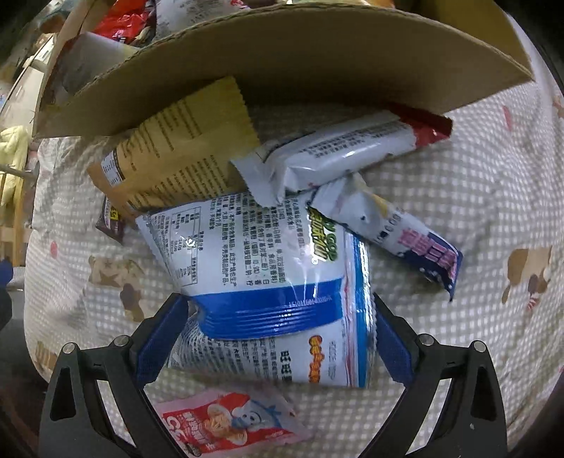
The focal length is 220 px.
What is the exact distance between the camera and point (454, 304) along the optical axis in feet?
0.253

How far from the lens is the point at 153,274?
0.371 ft

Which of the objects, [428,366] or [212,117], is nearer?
[428,366]

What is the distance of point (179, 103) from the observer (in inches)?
2.89

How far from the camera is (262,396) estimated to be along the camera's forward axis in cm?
9.3

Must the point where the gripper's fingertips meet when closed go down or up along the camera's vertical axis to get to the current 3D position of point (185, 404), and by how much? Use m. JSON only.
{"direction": "down", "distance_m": 0.074}

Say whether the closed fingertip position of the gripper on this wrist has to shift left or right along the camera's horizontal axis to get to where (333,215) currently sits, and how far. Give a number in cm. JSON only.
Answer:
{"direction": "right", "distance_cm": 2.1}

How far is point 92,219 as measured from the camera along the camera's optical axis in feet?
0.420

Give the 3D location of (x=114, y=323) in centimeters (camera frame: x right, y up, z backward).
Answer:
(-11.7, -6.5, -11.9)

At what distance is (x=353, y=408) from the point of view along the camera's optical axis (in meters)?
0.082

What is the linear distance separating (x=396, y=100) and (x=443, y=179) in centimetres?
4.7

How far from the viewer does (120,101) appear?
0.255ft

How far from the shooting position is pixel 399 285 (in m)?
0.085

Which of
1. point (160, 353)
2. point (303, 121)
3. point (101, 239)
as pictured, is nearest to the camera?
point (160, 353)

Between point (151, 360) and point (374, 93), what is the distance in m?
0.153

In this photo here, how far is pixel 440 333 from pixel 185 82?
0.173 meters

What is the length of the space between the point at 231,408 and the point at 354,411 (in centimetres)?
6.9

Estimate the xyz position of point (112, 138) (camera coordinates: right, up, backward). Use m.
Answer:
(-0.133, 0.080, -0.130)

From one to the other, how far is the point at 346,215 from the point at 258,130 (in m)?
0.063

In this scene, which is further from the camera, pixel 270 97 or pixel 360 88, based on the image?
pixel 270 97

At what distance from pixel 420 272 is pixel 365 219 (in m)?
0.041

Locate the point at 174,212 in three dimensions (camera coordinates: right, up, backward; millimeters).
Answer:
(-43, 9, -87)

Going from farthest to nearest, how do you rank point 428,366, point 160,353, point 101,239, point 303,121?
point 101,239
point 303,121
point 160,353
point 428,366

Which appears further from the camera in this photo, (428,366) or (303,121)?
(303,121)

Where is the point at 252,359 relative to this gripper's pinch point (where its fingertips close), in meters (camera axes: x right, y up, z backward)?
(-0.009, -0.012, 0.054)

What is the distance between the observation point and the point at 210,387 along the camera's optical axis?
0.326 ft

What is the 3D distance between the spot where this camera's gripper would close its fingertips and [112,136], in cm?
18.0
